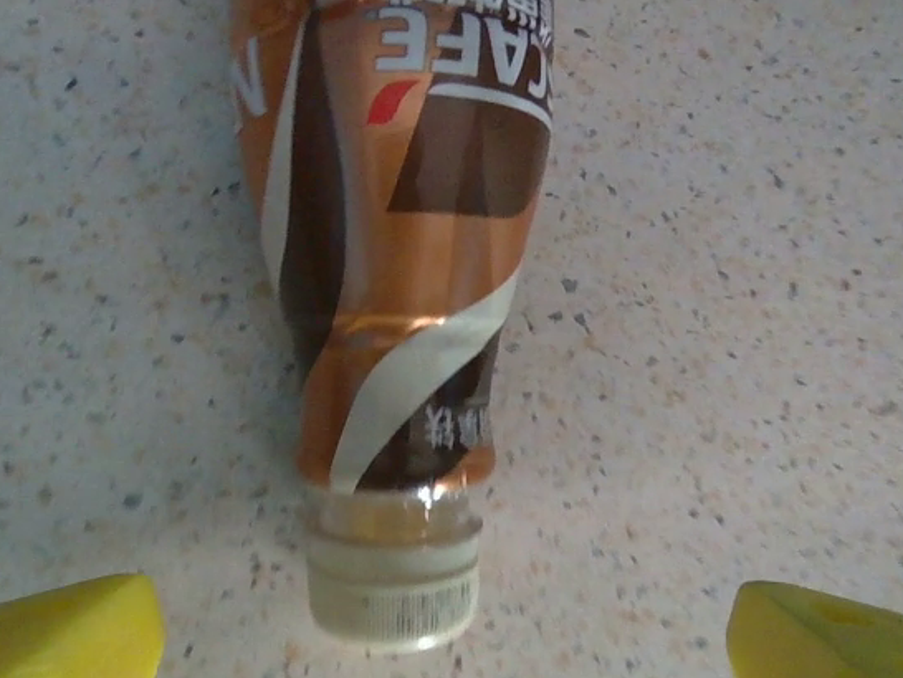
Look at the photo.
1. To reach the yellow cap at pixel (381, 599) in this image, which way should the brown-and-orange Nescafe bottle go vertically?
down
2. Looking at the gripper camera image, is the yellow cap at pixel (381, 599) narrower than 3.6 cm? Return a boolean.
true
